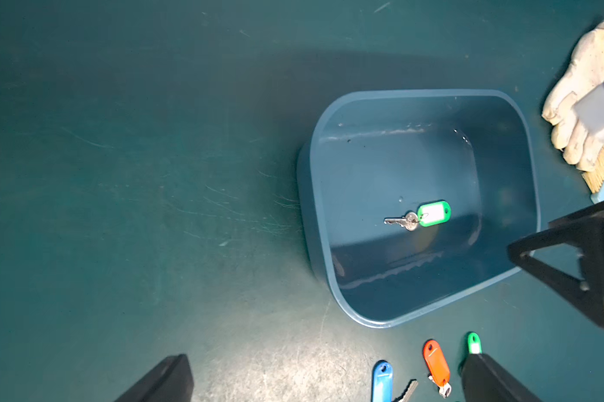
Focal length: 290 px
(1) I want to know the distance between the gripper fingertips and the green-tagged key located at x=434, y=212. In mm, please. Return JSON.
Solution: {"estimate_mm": 246}
